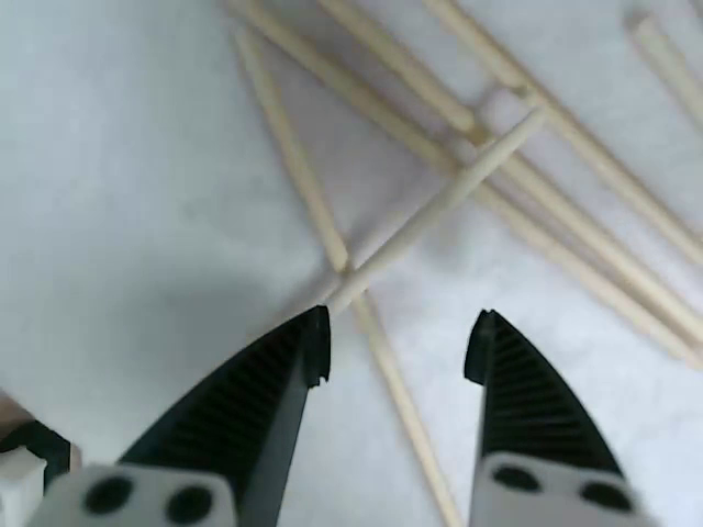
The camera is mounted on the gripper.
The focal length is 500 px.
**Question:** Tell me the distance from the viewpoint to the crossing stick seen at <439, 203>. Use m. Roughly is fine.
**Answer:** The depth is 0.14 m.

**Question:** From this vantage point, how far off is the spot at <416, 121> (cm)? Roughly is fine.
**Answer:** The camera is 14 cm from the spot at <416, 121>.

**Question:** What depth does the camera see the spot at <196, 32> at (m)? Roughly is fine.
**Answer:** Its depth is about 0.13 m.

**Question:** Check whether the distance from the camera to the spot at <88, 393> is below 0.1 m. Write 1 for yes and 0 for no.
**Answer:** 0

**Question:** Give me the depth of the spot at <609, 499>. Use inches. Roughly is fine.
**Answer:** That's 3 in.

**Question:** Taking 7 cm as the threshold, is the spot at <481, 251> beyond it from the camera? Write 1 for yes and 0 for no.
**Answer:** 1

